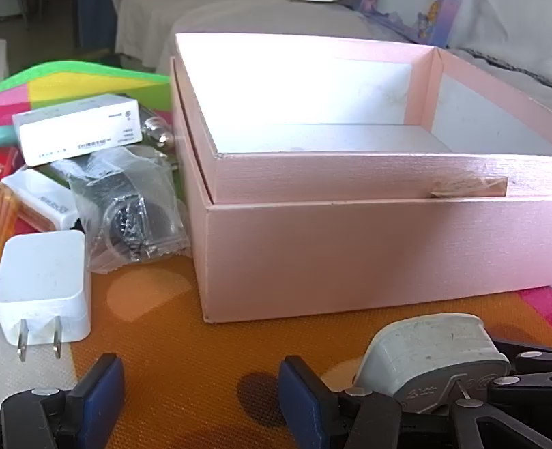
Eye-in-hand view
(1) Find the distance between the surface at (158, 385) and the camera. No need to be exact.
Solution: Estimated at 0.16m.
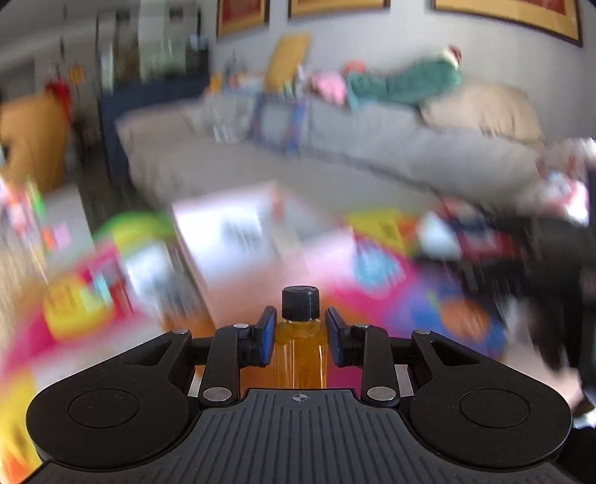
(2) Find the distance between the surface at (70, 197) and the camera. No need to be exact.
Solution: Estimated at 0.94m.
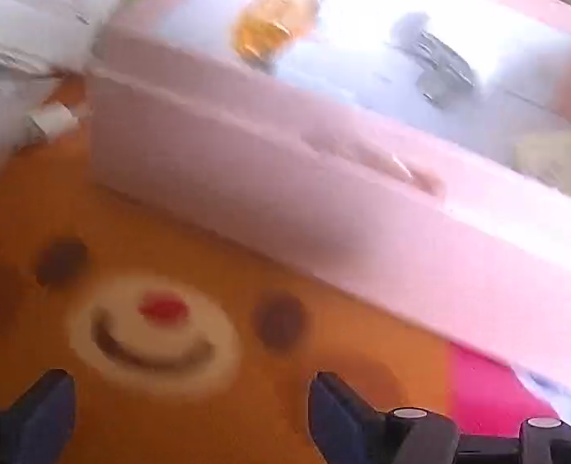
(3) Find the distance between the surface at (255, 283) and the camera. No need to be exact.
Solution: Estimated at 0.23m.
